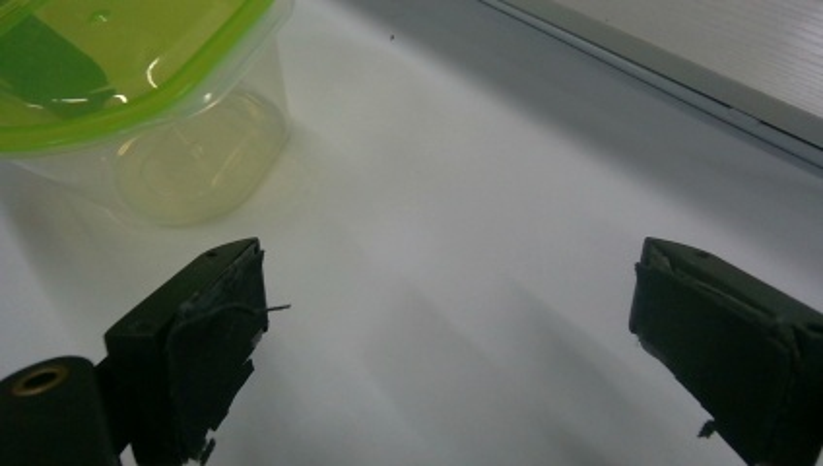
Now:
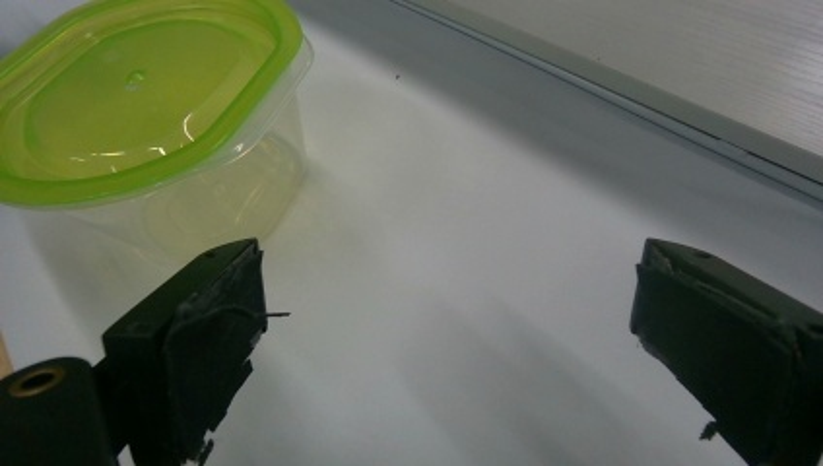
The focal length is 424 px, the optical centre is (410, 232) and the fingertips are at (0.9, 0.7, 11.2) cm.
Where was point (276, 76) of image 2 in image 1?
[251, 23]
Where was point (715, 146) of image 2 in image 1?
[725, 115]
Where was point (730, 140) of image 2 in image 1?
[743, 109]
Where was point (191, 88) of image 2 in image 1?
[157, 33]
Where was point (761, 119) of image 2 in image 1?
[776, 86]
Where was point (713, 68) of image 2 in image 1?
[727, 32]
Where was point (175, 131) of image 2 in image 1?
[138, 77]
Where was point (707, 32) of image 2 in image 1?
out of view
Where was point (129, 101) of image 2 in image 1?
[89, 45]
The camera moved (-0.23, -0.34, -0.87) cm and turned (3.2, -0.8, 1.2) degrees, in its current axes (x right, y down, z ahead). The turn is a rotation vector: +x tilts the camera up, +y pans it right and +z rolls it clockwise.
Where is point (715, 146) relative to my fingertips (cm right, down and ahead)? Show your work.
In image 1: (725, 115)
Lens distortion: small, but there's too little parallax to triangulate reliably
Estimated depth ≈ 16.3 cm
Right of the camera ≈ 11.9 cm
Down from the camera ≈ -3.3 cm
From the fingertips = (right, down, depth) - fingertips = (11.9, -3.3, 16.3) - (0.9, 0.7, 11.2) = (11.0, -4.0, 5.1) cm
Between the fingers? no
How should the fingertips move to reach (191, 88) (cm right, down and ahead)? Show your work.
In image 1: (157, 33)
Lens distortion: small
Corrected for the turn = (157, 33) rotated by (-3.2, 0.8, -1.2) degrees = (167, 68)
Shift in x = 167 - 191 = -24 px
Pixels from centre = 167 - 410 = -243 px
Depth = (focal length * move right - pixels from centre * move ahead) / shift = (424 * (-0.23) - (-243) * (-0.87)) / (-24) = (-97.52 - 211.41) / (-24) = -308.93 / (-24) = 12.9 cm
Right of the camera = (x - centre x) * depth / focal length = (191 - 410) * 12.9 / 424 = -6.7 cm
Down from the camera = (y - centre y) * depth / focal length = (88 - 232) * 12.9 / 424 = -4.4 cm
From the fingertips = (right, down, depth) - fingertips = (-6.7, -4.4, 12.9) - (0.9, 0.7, 11.2) = (-7.6, -5.1, 1.7) cm
Between the fingers? no
